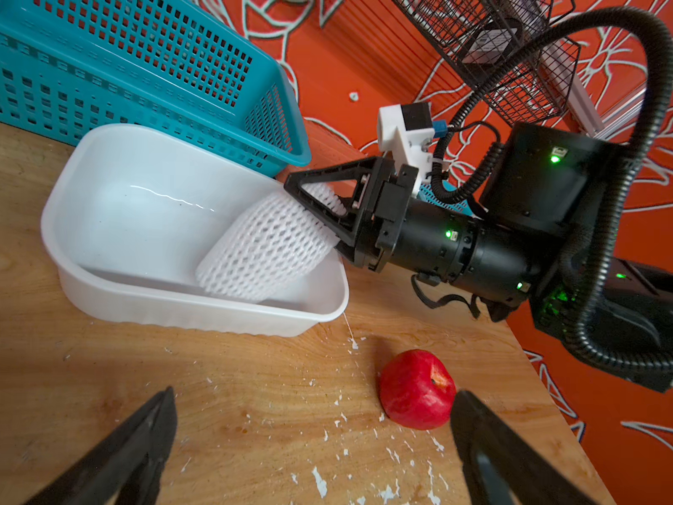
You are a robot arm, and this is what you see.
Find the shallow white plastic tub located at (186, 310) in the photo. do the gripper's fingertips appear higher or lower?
In the photo, the gripper's fingertips appear lower than the shallow white plastic tub located at (186, 310).
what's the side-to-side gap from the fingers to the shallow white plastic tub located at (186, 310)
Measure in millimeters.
For the shallow white plastic tub located at (186, 310): 90 millimeters to the left.
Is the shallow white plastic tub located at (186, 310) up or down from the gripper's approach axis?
To aim directly at the shallow white plastic tub located at (186, 310), the end effector must shift, in its own frame, down.
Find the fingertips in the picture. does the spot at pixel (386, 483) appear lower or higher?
In the picture, the spot at pixel (386, 483) appears lower than the fingertips.
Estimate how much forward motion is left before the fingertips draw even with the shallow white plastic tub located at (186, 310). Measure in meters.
About 0.096 meters, forward only.
